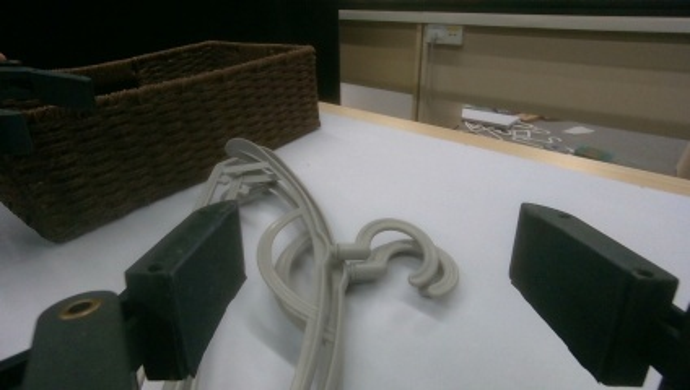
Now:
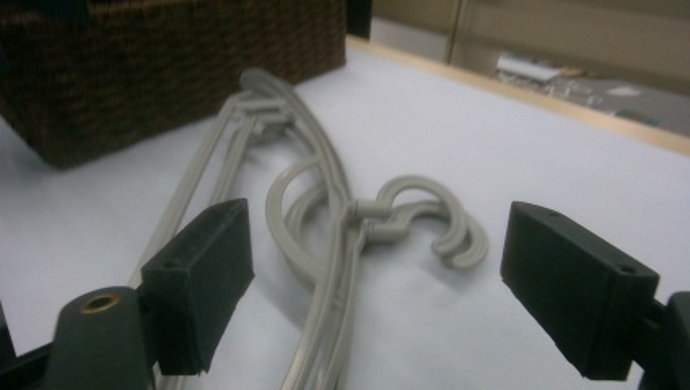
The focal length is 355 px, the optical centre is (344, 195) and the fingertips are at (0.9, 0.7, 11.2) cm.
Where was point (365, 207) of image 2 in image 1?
[346, 249]
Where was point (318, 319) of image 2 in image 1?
[310, 352]
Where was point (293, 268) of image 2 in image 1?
[285, 309]
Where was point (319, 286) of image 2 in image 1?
[310, 321]
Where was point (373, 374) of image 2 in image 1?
out of view
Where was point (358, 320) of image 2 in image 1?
[348, 353]
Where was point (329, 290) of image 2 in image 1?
[319, 325]
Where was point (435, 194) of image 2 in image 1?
[408, 233]
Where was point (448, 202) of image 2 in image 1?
[420, 239]
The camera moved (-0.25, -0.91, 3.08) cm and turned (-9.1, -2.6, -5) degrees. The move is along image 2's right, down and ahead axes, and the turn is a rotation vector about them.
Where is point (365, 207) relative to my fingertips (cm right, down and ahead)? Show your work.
Same point in image 1: (346, 249)
Lens distortion: small
With the camera's turn undone = (346, 249) rotated by (9.1, 2.6, 5) degrees = (360, 193)
Parallax in y = 193 − 207 = -14 px
Pixels from centre = 193 − 195 = -2 px
Depth = (focal length × move down − pixels from centre × move ahead) ÷ parallax = (355 × (-0.91) − (-2) × 3.08) ÷ (-14) = (-323.05 − (-6.16)) ÷ (-14) = -316.89 ÷ (-14) = 22.6 cm
Right of the camera = (x − centre x) × depth ÷ focal length = (365 − 344) × 22.6 ÷ 355 = 1.3 cm
Down from the camera = (y − centre y) × depth ÷ focal length = (207 − 195) × 22.6 ÷ 355 = 0.8 cm
Offset = (right, down, depth) − fingertips = (1.3, 0.8, 22.6) − (0.9, 0.7, 11.2) = (0.4, 0.1, 11.4) cm
Would the fingertips close on that exact spot? no
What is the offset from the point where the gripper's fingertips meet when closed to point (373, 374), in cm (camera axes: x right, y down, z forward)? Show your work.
Same point in image 1: out of view, so can't triangulate
Depth by eye ≈ 18.3 cm
Right of the camera = (x − centre x) × depth ÷ focal length = (373 − 344) × 18.3 ÷ 355 = 1.5 cm
Down from the camera = (y − centre y) × depth ÷ focal length = (374 − 195) × 18.3 ÷ 355 = 9.2 cm
Offset = (right, down, depth) − fingertips = (1.5, 9.2, 18.3) − (0.9, 0.7, 11.2) = (0.6, 8.5, 7.1) cm
Would the fingertips close on that exact spot? no
